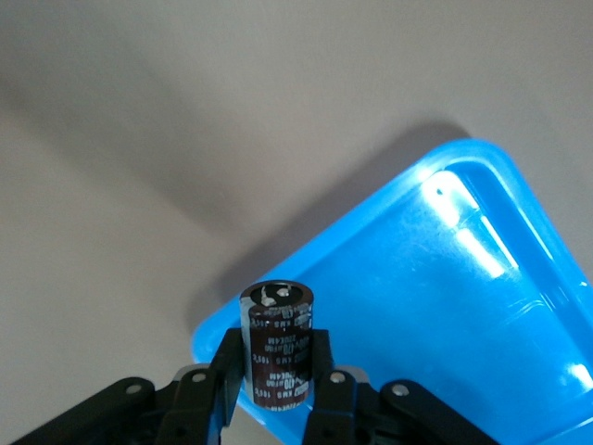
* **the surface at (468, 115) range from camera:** 232 millimetres
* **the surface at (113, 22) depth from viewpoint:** 218 millimetres
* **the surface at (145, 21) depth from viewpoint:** 218 millimetres
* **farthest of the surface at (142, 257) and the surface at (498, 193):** the surface at (142, 257)
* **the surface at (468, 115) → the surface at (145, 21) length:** 211 millimetres
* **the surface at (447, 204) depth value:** 250 millimetres
